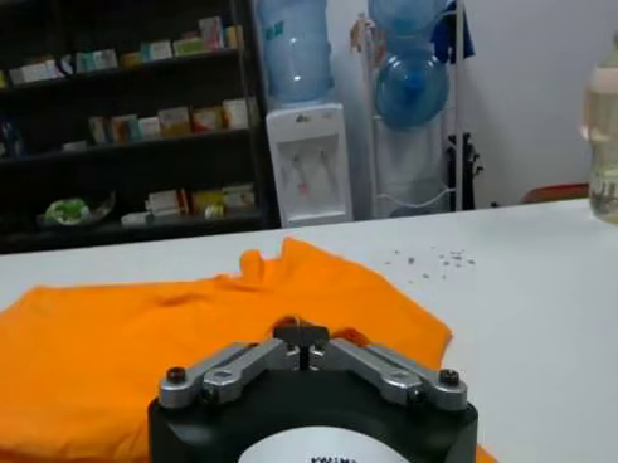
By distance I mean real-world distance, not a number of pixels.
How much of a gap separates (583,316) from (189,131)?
5.796 feet

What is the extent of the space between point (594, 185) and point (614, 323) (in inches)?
10.02

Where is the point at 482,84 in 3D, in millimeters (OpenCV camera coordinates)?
(754, -640, 1853)

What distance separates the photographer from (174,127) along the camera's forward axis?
1.863 m

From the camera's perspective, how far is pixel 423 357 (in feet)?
1.162

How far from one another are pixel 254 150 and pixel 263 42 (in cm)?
41.5

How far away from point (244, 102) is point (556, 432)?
1.605 meters

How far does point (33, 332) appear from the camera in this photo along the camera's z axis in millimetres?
465

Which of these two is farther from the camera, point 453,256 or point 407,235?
point 407,235

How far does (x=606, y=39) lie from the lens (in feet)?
5.835

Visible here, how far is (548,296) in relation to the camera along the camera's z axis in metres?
0.424

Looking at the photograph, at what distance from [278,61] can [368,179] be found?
709 millimetres

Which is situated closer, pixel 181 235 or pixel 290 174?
pixel 290 174

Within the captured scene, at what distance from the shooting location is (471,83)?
6.085 feet

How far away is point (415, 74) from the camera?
1448 millimetres

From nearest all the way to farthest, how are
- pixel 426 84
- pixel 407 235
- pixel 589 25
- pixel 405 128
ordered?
pixel 407 235 → pixel 426 84 → pixel 405 128 → pixel 589 25

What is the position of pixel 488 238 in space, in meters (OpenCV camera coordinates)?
(0.235, 0.009, 0.559)

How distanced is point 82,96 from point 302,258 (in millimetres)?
1910

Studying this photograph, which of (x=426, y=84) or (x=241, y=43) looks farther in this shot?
(x=241, y=43)

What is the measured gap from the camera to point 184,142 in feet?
6.505

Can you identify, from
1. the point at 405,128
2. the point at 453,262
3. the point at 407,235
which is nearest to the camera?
the point at 453,262

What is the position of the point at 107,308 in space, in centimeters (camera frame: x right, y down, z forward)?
(-25.4, 9.7, 49.9)

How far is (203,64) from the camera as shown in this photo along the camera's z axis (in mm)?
1872
